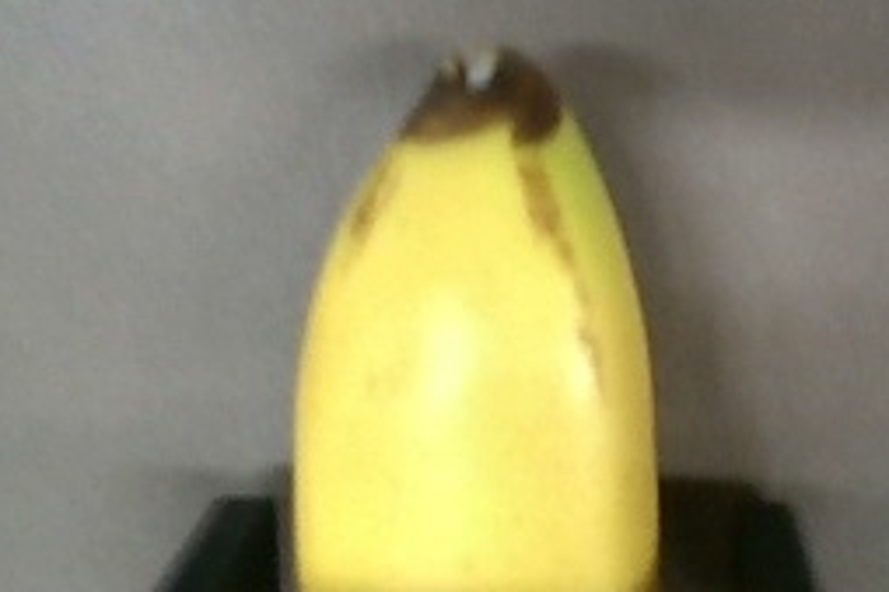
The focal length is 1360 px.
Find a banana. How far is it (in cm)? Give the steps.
Pixel: (477, 474)
Edges: (294, 510), (657, 482)
Size in pixels = sqrt((657 - 294)^2 + (510 - 482)^2) = 364 px
Actual size: about 3.6 cm
Depth = focal length * actual size / size in pixels = 1360 * 3.6 / 364 = 13.5 cm
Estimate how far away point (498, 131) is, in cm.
12.9
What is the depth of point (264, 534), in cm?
15.1
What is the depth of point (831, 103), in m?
0.149
